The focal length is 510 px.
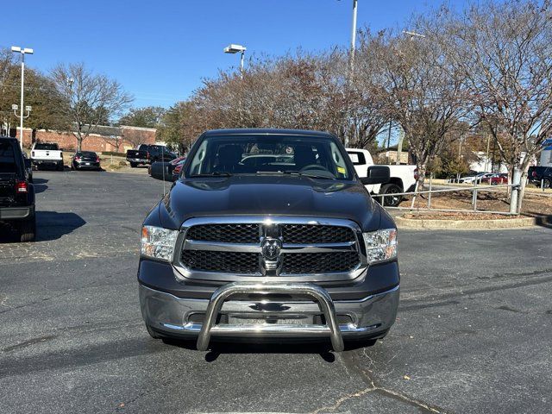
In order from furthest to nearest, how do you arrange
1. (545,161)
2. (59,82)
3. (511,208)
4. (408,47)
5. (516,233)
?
(59,82)
(545,161)
(408,47)
(511,208)
(516,233)

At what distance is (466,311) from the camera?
546 cm

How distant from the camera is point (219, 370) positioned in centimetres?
379

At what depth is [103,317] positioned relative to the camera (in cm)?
496

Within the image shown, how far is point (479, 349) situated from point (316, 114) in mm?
16740

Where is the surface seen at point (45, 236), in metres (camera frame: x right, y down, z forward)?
(-4.33, 0.56, 9.59)

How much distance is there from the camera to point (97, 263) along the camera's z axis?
24.5 feet

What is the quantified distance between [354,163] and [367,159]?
68 cm

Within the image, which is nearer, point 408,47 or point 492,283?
point 492,283

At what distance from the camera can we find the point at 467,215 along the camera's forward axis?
1399cm

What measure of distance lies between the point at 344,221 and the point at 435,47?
50.3 ft

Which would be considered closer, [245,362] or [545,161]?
[245,362]

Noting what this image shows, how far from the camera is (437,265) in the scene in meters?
7.82

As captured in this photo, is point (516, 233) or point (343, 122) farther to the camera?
point (343, 122)

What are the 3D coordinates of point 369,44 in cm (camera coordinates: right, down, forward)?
(350, -607, 1906)

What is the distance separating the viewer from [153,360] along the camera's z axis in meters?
3.95

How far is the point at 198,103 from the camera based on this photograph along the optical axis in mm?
32406

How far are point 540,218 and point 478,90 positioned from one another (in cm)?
466

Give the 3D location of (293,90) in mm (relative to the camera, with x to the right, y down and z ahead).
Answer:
(735, -4821, 21203)

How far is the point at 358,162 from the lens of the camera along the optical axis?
1616 centimetres

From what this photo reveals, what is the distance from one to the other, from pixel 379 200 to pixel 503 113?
187 inches

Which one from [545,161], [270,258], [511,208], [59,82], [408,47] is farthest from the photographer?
[59,82]

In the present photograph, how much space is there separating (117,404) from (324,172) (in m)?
2.70
